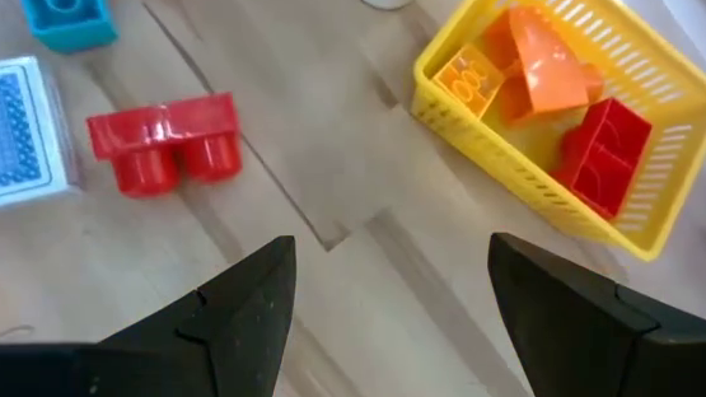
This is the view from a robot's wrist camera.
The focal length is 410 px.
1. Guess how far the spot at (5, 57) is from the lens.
0.208 m.
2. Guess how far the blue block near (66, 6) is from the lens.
0.199 m.
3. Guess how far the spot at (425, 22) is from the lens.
0.255 m.
